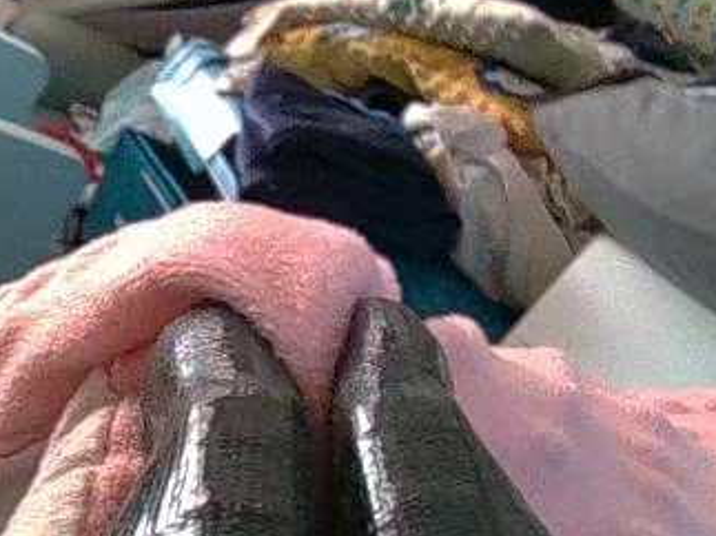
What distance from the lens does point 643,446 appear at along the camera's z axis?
0.508 ft

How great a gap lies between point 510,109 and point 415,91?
0.411 feet

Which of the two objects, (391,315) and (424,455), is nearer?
(424,455)

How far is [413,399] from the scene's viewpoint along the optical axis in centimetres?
7.8

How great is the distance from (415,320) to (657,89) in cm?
68.3

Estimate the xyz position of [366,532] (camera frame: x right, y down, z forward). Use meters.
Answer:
(0.001, 0.019, 0.066)

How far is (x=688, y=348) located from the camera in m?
0.704

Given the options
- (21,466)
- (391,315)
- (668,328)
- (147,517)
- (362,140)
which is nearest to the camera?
(147,517)

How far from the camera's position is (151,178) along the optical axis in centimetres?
106.1

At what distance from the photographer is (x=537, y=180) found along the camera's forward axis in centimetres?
91.4

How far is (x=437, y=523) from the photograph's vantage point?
0.064 m

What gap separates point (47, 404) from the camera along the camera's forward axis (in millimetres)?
122

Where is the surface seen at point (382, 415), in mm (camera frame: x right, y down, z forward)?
(2, 12, 75)

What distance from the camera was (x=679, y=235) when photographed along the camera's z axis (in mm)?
620

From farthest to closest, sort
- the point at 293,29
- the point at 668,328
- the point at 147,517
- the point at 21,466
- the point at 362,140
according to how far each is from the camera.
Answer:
the point at 293,29 → the point at 362,140 → the point at 668,328 → the point at 21,466 → the point at 147,517

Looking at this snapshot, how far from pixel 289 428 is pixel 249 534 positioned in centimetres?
1.3

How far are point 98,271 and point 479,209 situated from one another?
794 mm

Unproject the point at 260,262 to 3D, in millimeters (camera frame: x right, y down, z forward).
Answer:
(-11, -1, 103)

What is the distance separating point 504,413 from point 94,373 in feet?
0.190

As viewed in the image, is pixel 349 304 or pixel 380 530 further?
pixel 349 304

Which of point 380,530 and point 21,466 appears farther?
point 21,466

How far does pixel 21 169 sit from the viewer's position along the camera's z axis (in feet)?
3.018

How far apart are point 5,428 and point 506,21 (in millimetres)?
893
